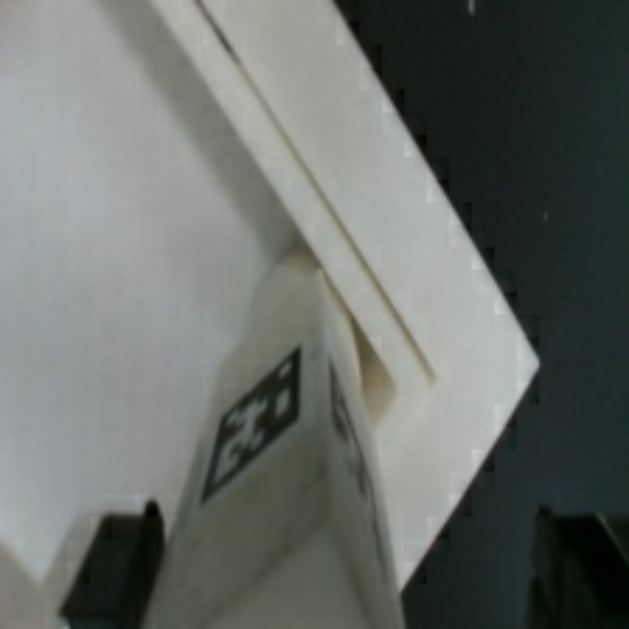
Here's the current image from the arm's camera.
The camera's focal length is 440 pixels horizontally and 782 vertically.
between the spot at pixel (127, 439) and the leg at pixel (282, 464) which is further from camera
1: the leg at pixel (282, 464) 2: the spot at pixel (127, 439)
2: the spot at pixel (127, 439)

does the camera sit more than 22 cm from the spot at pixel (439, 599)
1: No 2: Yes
1: No

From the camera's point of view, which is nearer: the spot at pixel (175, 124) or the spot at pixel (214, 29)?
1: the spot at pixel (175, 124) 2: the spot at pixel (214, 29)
2: the spot at pixel (214, 29)

